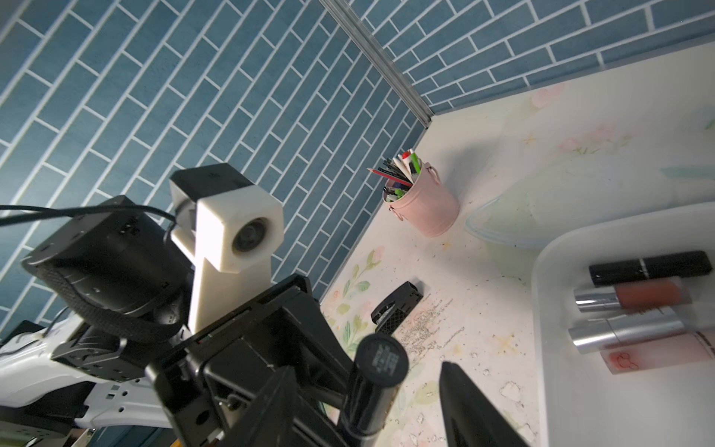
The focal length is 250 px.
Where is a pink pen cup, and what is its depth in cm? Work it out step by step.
Location: (428, 205)
Edges: (410, 222), (445, 187)
Apparent span = √((445 - 410)² + (222 - 187)²) = 49 px
True span ≈ 8.7 cm
Depth = focal length × true span / apparent span = 250 × 8.7 / 49 = 44.4 cm
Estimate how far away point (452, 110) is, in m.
0.724
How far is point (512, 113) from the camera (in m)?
0.501
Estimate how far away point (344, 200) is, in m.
0.762
